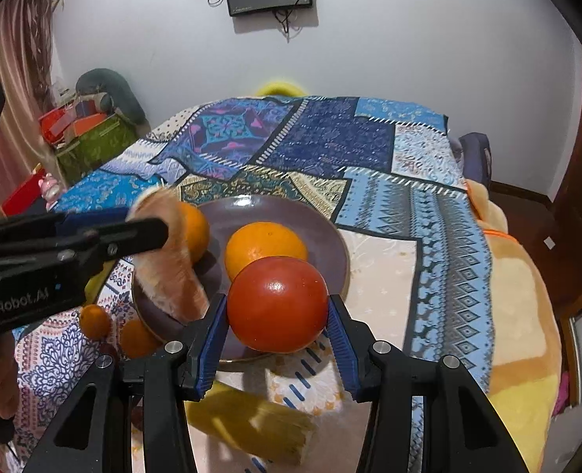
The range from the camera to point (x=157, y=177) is 31.4cm.
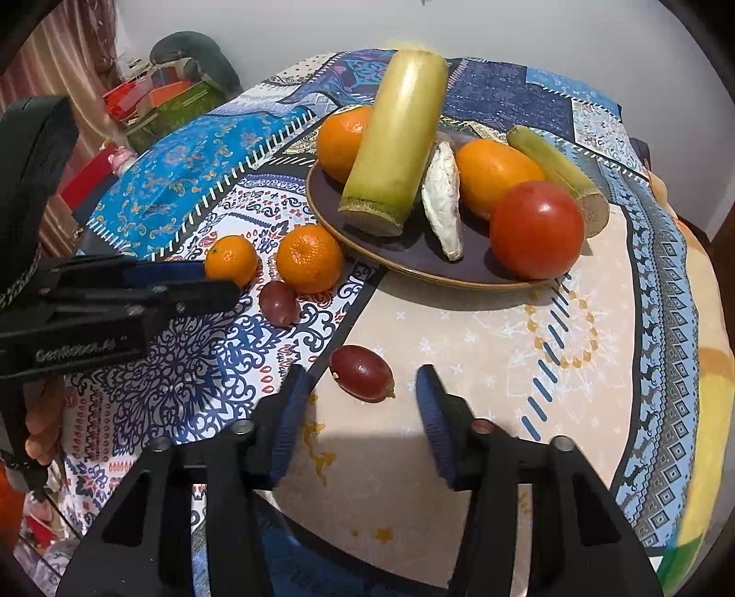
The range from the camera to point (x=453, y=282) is 11.9cm.
